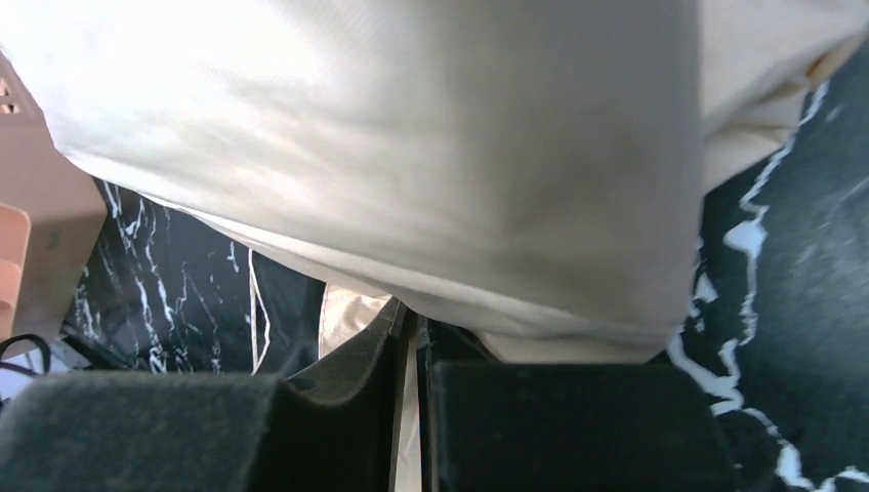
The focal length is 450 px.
Quick one: fingertip distance to the orange desk organizer @ column 52, row 205?
A. 47.0cm
B. 80.0cm
C. 27.6cm
D. 16.2cm
C

